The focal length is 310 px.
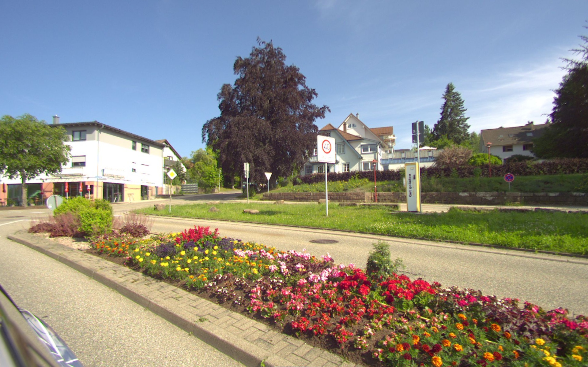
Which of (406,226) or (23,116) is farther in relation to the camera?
(23,116)

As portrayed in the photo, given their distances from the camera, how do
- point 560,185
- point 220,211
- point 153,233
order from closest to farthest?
point 153,233
point 220,211
point 560,185

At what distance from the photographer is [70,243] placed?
7.69 meters

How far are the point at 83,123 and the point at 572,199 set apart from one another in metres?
45.3

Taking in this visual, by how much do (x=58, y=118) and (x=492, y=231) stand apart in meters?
43.8

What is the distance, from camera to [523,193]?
928 inches

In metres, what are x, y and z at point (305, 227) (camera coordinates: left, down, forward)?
(-0.58, 1.61, 11.17)

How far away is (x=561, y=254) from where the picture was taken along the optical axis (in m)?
6.37

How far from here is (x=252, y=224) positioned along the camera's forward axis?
12797 mm

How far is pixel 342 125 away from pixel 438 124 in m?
31.3

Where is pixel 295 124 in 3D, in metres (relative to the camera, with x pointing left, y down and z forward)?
(-0.69, -5.97, 32.27)

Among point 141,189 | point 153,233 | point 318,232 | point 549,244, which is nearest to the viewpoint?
point 549,244

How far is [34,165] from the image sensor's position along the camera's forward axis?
87.7ft

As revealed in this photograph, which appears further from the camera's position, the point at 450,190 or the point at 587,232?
the point at 450,190

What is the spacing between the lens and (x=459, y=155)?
39.2 meters

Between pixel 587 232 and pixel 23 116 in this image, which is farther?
pixel 23 116

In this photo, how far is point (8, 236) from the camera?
9.16 metres

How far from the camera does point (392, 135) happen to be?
6247cm

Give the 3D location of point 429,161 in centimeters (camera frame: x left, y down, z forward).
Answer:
(-2021, -301, 4399)

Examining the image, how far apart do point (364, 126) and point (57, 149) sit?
162ft

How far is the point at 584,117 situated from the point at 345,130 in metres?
32.3

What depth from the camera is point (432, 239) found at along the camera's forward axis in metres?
8.22

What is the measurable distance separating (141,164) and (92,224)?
38.3 metres
